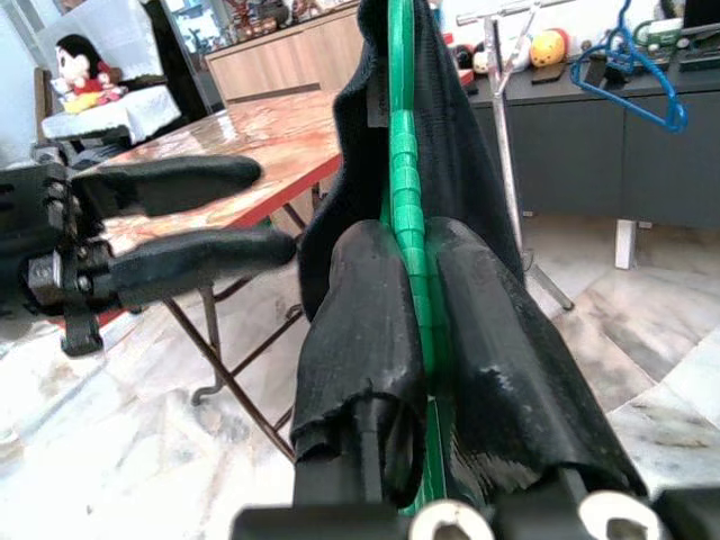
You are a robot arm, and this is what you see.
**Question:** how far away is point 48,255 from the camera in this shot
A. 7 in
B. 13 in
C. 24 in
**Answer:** A.

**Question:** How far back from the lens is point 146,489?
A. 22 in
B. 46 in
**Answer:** B.

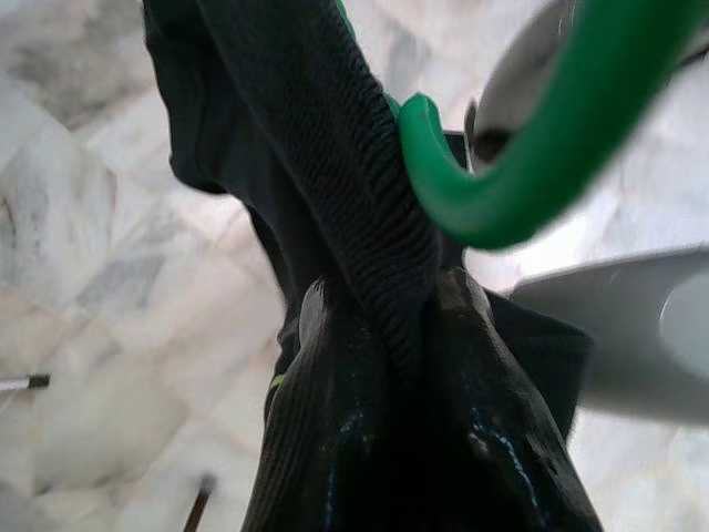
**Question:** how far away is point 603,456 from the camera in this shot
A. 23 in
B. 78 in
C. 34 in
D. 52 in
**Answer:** C.

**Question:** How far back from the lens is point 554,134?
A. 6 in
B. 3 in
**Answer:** B.

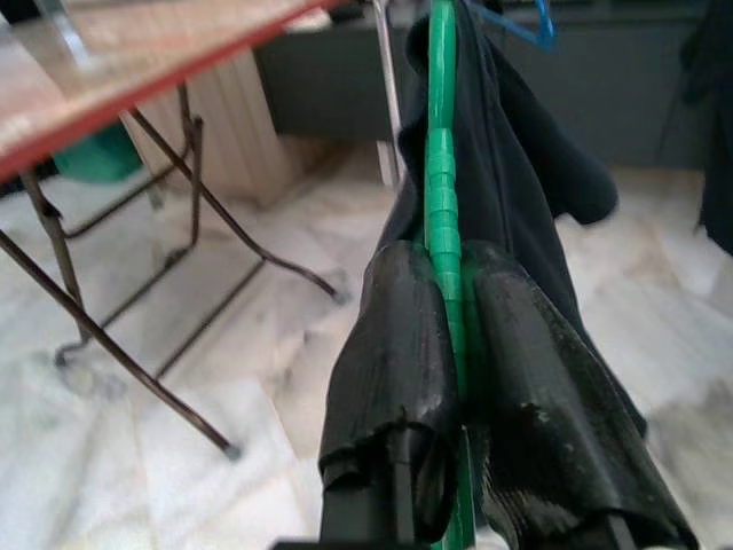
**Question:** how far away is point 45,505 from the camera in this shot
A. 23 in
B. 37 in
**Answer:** B.

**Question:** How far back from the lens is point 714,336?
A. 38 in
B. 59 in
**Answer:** A.

